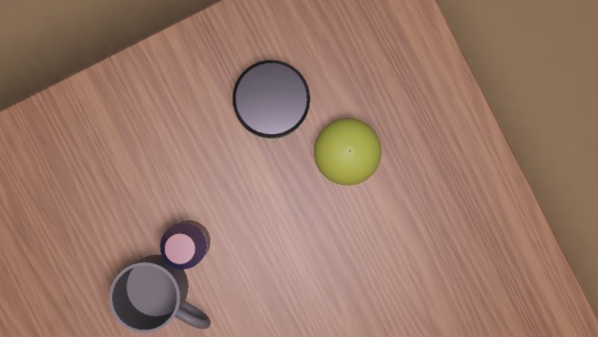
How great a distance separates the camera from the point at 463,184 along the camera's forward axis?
1.140 m

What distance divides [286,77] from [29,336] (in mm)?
403

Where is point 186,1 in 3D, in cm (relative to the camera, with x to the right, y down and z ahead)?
(-21.3, -31.6, 192.0)

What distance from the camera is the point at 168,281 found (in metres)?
1.124

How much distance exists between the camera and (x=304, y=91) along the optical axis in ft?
3.610

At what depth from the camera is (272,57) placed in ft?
3.723

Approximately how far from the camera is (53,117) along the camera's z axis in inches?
44.36

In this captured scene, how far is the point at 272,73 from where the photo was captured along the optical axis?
1099 mm

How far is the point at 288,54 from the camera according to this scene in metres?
1.135

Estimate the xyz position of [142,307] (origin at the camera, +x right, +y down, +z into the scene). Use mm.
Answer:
(-173, 154, 1123)

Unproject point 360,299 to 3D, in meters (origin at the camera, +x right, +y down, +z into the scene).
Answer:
(0.069, 0.147, 1.135)

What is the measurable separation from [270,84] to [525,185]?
1.021ft

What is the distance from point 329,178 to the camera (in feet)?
3.587

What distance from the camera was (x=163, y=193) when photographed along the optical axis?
44.46 inches

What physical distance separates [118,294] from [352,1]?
1.352 feet
